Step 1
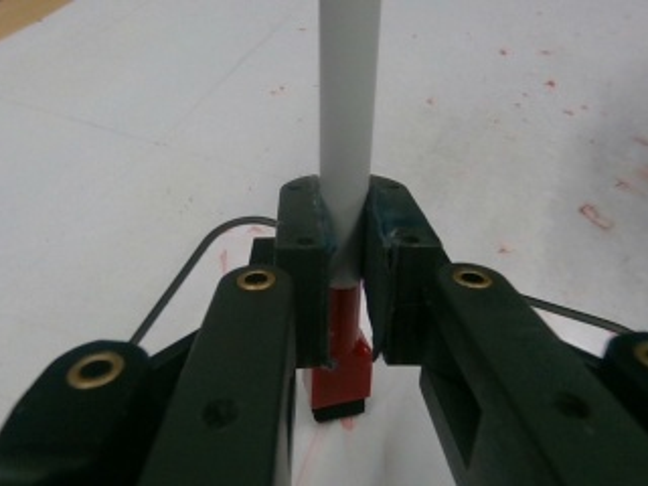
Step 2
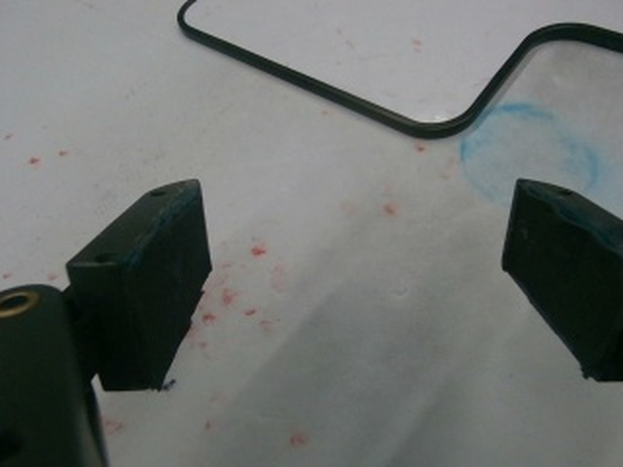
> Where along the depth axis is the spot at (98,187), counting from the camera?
about 0.165 m
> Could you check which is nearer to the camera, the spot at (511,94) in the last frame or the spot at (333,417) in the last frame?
the spot at (333,417) in the last frame
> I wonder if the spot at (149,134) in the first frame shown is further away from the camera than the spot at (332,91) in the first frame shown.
yes
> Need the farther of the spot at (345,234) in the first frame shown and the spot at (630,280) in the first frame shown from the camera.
the spot at (630,280) in the first frame shown
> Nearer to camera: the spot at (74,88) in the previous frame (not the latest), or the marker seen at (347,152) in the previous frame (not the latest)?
the marker seen at (347,152) in the previous frame (not the latest)
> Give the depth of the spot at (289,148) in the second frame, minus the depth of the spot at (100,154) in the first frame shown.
-0.040 m
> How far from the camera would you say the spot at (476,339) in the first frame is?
about 0.063 m
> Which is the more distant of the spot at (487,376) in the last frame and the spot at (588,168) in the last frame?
the spot at (588,168) in the last frame
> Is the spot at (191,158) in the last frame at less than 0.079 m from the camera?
no
